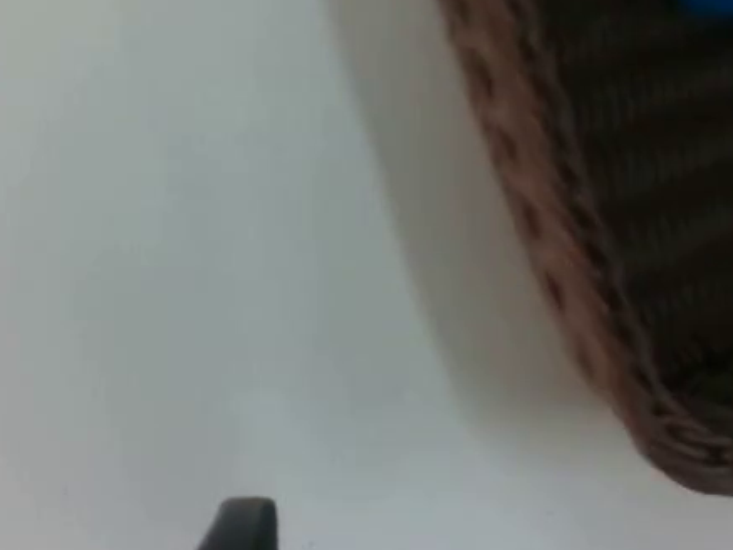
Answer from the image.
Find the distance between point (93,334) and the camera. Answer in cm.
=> roughly 30.4 cm
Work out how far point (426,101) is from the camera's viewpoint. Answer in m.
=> roughly 0.365 m
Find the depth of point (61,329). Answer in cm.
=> roughly 30.2 cm
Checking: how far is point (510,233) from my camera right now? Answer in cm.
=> roughly 36.2 cm
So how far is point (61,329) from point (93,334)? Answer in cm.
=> roughly 0.9 cm
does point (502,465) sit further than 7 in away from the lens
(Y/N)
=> Y
